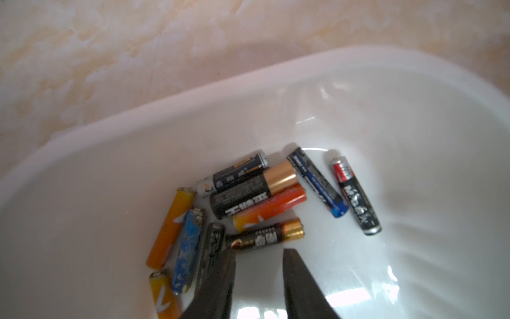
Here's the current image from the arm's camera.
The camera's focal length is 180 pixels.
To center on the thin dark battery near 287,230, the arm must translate right.
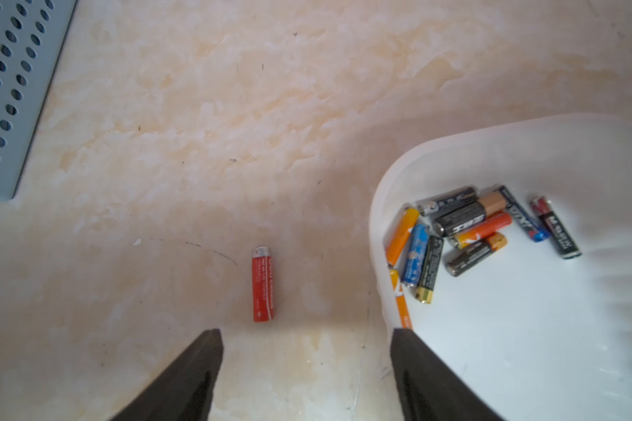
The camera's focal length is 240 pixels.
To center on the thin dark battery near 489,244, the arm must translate right.
